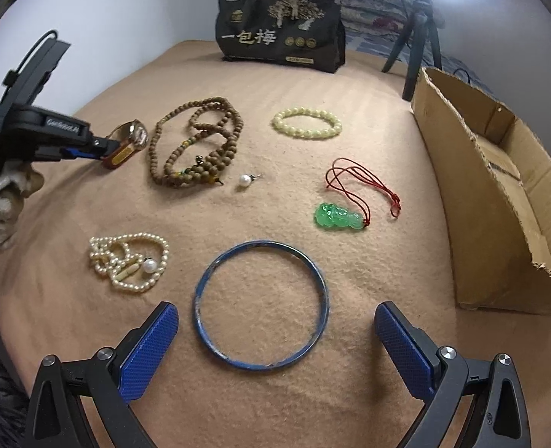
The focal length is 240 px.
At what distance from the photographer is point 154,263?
127 mm

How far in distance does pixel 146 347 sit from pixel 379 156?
0.203 meters

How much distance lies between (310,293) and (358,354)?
0.134ft

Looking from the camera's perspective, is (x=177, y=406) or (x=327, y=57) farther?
(x=327, y=57)

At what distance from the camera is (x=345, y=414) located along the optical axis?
80 millimetres

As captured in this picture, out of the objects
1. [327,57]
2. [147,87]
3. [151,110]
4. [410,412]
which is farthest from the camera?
[147,87]

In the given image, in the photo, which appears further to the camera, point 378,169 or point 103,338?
point 378,169

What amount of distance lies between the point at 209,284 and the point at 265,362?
5.2 centimetres

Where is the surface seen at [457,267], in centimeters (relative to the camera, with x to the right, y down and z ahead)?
(11.3, 2.5, 11.1)

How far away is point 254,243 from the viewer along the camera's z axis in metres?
0.134

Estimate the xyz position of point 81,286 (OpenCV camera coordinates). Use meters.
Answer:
(-0.141, 0.043, 0.122)

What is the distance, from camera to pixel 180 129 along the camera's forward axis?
215 millimetres

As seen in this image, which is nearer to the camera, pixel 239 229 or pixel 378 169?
pixel 239 229

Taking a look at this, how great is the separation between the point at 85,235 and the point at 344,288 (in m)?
0.197

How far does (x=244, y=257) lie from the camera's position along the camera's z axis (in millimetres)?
131

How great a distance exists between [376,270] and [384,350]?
0.045m

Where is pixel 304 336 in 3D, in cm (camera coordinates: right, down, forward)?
(1.4, 5.5, 10.4)

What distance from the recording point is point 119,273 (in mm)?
125

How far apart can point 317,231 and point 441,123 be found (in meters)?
0.137

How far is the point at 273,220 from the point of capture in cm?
14.4

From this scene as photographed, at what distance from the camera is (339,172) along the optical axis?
6.46 inches

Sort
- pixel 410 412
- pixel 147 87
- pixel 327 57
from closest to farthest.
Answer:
pixel 410 412
pixel 327 57
pixel 147 87

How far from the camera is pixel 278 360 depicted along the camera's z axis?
98 millimetres
